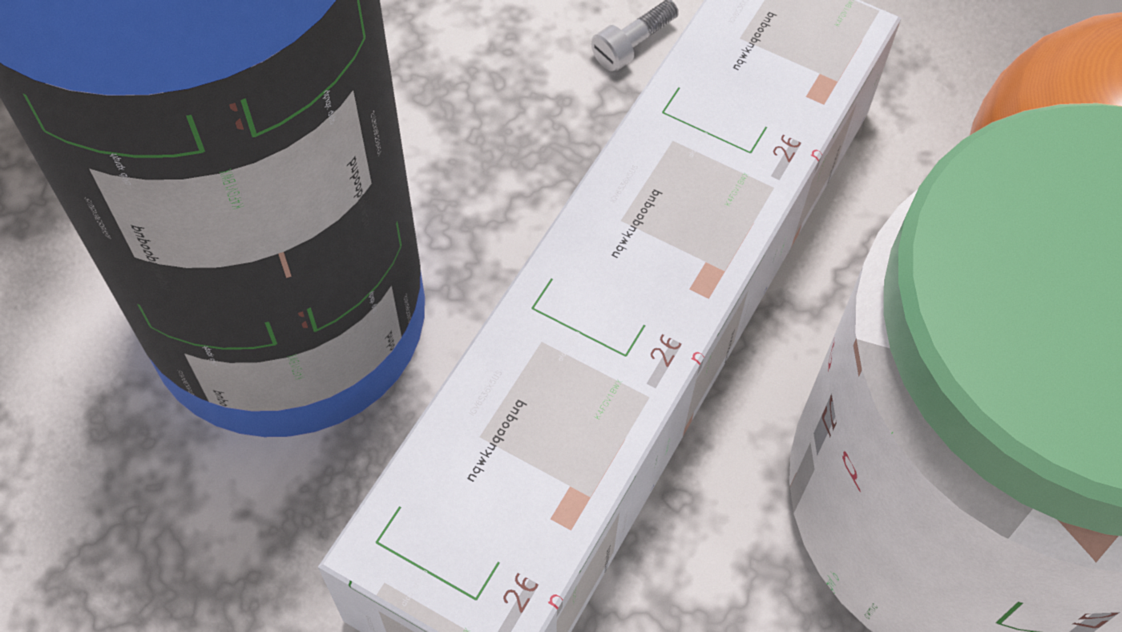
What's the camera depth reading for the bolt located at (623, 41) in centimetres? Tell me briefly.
Estimated at 35.7 centimetres.
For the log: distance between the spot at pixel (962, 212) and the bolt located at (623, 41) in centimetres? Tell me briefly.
Roughly 15.0 centimetres in a straight line.
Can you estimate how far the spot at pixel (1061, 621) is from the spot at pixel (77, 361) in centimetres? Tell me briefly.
~22.6 centimetres
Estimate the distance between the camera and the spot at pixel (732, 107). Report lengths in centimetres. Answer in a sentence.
That's 31.1 centimetres.
